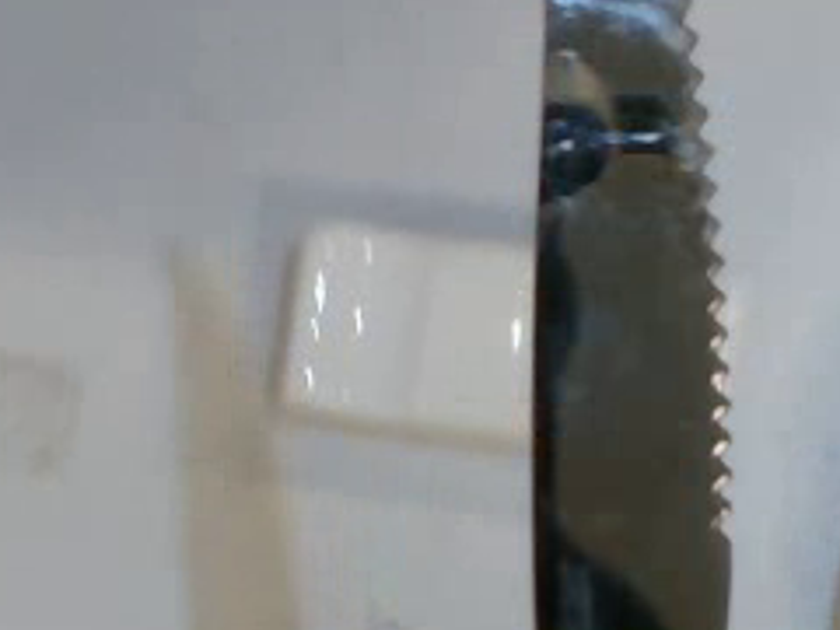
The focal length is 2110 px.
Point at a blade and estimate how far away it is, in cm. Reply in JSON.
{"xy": [631, 551], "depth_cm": 17.0}
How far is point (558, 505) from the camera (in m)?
0.17
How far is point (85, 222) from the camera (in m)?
0.37
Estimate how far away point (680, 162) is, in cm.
16.8
